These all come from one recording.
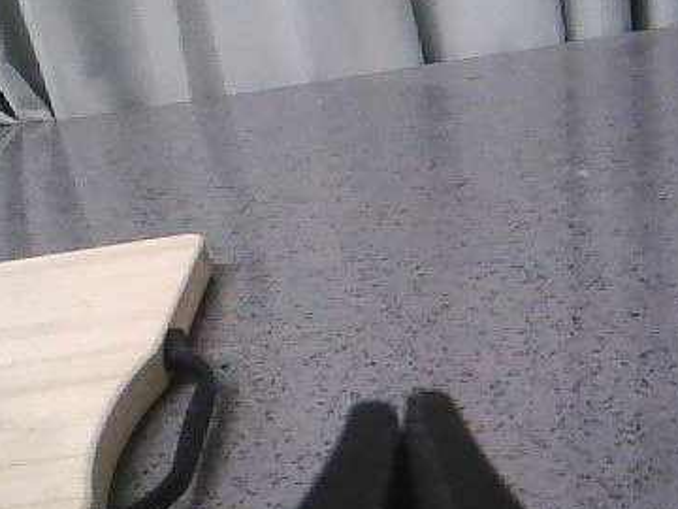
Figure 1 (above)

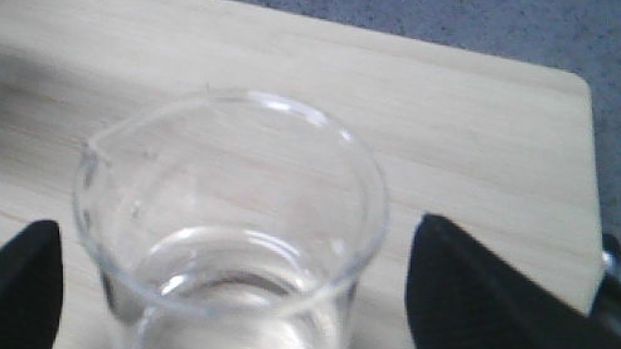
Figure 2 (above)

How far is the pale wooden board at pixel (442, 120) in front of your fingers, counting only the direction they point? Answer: 3.6 inches
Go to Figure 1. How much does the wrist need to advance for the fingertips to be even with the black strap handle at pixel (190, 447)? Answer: 5.2 inches
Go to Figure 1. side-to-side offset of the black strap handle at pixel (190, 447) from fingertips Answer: 2.5 inches left
